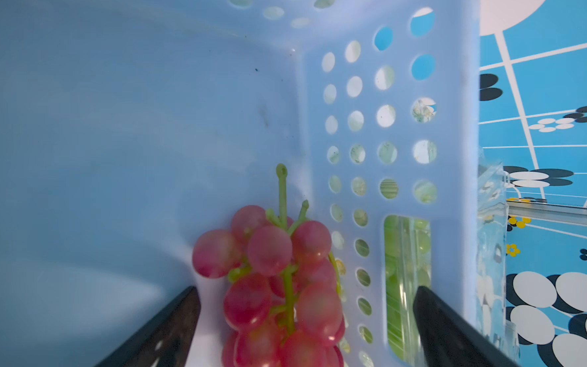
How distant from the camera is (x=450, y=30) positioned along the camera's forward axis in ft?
0.245

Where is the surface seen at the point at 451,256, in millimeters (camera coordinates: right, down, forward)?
(61, 26, 84)

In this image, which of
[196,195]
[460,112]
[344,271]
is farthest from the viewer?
[344,271]

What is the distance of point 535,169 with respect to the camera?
1.303 feet

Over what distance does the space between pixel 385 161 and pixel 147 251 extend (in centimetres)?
10.5

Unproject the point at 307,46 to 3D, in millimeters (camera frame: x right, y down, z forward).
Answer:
(8, -69, 116)

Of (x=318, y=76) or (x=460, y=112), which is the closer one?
(x=460, y=112)

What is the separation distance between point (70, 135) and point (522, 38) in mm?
292

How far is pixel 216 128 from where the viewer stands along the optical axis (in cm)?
10.2

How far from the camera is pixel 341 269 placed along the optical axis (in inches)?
4.90

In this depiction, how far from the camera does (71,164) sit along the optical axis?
2.98 inches

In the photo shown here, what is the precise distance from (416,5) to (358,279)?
0.117 m

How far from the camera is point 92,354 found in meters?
0.083

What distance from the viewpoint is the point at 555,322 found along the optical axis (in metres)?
0.535

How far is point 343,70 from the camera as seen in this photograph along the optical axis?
0.108m

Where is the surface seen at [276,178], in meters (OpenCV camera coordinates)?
(-0.009, -0.003, 0.123)

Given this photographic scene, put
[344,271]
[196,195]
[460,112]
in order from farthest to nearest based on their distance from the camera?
[344,271] → [196,195] → [460,112]

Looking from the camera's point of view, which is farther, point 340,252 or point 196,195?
point 340,252

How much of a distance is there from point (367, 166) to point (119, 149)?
0.334 feet

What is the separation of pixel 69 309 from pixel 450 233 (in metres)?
0.136

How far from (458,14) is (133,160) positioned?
0.126 m

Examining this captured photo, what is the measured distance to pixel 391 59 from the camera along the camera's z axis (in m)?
0.090

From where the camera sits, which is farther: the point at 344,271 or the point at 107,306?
the point at 344,271
